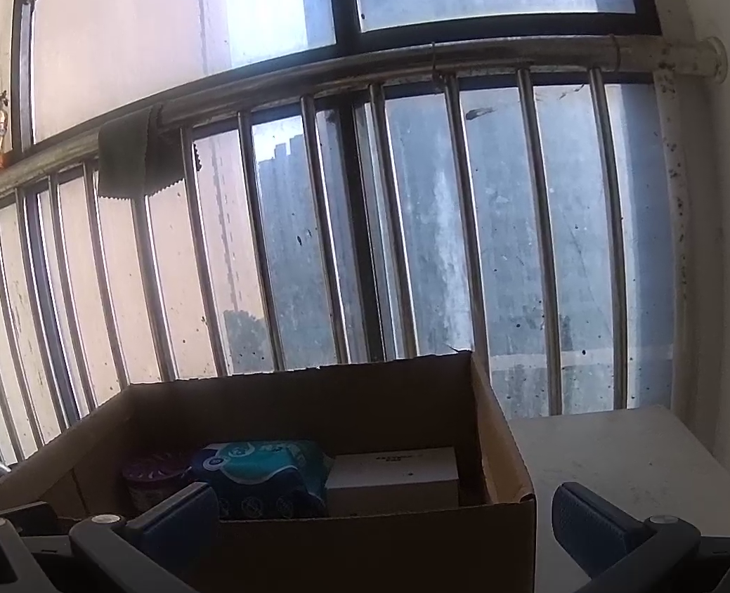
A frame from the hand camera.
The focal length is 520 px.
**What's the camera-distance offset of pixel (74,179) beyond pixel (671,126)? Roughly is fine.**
Pixel (74,179) is farther from the camera than pixel (671,126) by 0.28 meters.

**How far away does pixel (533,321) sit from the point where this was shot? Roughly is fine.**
The distance between the lens and pixel (533,321) is 1.09 meters.

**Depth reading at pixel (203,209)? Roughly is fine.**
Pixel (203,209) sits 1.15 meters from the camera.

